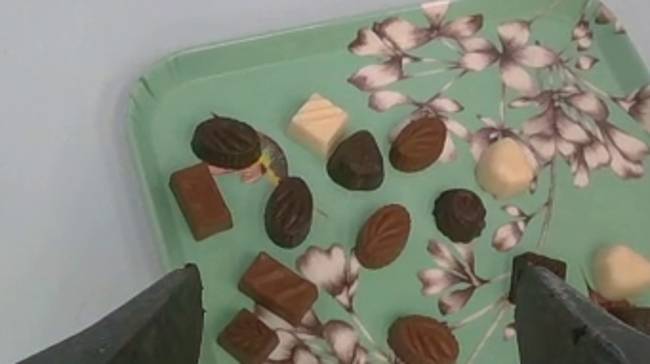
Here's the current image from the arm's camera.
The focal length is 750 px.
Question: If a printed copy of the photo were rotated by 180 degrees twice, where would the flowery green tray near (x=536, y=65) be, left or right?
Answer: right

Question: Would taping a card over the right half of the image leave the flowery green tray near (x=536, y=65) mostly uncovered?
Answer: no

